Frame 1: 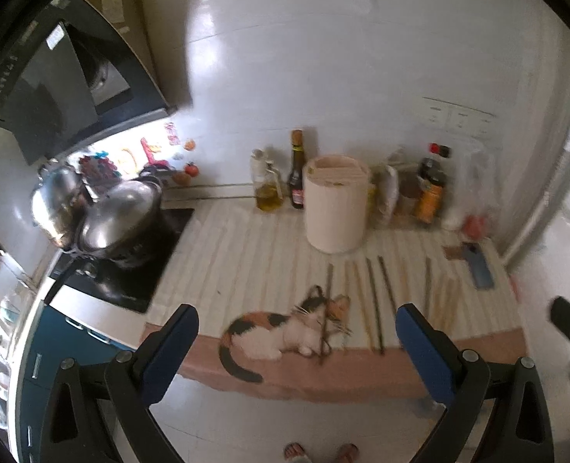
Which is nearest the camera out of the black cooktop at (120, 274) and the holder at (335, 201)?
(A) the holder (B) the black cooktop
(A) the holder
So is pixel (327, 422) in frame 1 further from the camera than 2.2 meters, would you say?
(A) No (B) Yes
(A) No
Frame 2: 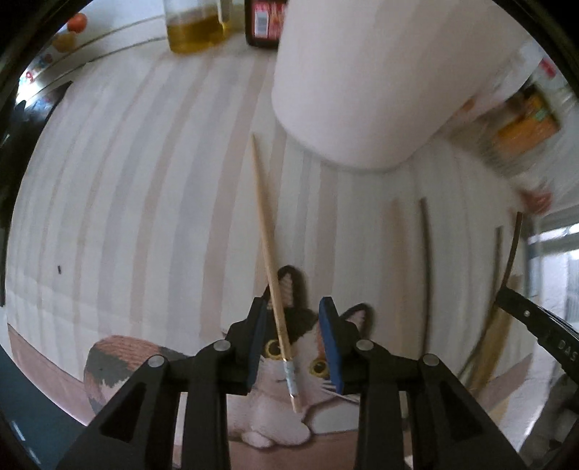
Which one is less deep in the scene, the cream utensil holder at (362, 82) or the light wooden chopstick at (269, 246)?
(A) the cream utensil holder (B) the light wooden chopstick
(A) the cream utensil holder
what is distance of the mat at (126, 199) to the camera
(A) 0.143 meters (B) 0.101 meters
(A) 0.143 meters
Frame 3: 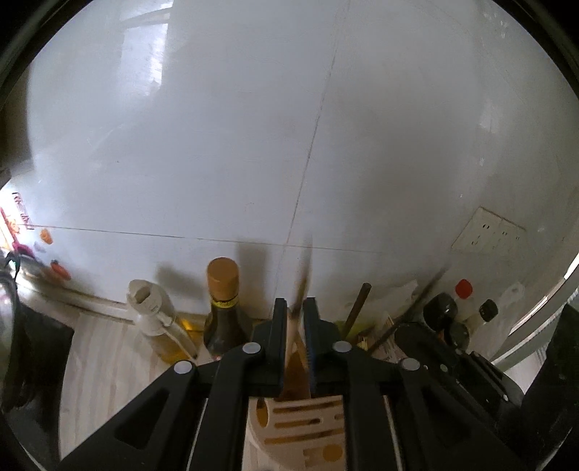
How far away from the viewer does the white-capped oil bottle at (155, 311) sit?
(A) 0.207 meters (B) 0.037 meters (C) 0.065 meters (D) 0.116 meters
(A) 0.207 meters
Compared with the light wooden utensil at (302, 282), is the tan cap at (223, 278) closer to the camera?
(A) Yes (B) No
(A) Yes
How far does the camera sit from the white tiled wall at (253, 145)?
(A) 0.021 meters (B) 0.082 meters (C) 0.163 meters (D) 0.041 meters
(C) 0.163 meters
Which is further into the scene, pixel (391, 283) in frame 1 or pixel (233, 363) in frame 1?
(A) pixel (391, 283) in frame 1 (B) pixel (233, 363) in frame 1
(A) pixel (391, 283) in frame 1
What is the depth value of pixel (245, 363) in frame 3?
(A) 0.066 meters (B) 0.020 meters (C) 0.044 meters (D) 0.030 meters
(A) 0.066 meters
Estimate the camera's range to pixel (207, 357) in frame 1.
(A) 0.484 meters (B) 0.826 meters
(A) 0.484 meters
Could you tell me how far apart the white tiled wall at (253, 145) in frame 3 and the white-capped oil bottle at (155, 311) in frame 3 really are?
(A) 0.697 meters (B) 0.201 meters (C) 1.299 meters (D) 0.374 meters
(B) 0.201 meters
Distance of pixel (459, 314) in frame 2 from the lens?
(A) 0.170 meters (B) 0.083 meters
(A) 0.170 meters
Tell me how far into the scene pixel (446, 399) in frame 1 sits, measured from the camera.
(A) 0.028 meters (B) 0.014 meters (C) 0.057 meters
(C) 0.057 meters
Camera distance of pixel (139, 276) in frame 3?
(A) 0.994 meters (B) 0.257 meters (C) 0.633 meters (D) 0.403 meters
(B) 0.257 meters
